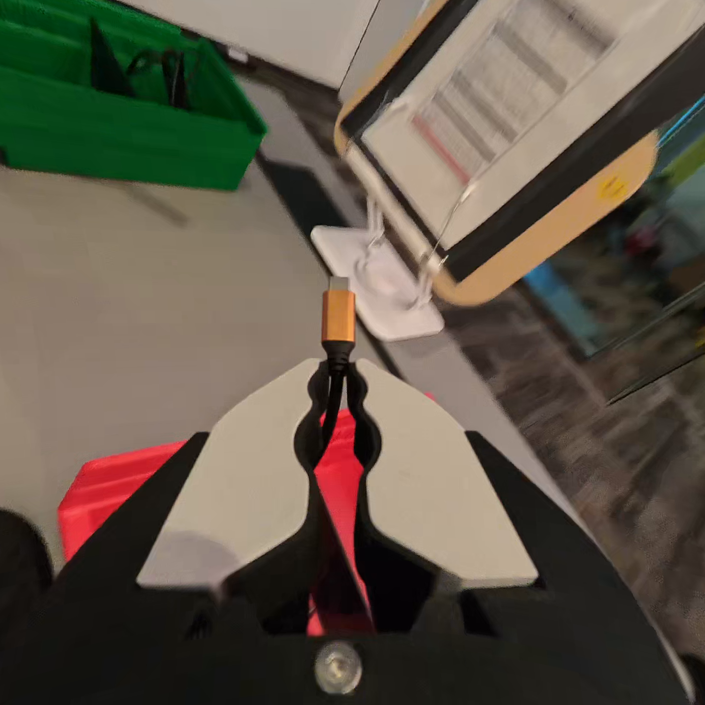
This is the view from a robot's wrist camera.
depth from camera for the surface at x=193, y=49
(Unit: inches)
24.4 inches
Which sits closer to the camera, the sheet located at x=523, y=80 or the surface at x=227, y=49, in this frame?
the sheet located at x=523, y=80
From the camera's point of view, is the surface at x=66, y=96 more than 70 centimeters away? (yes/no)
no
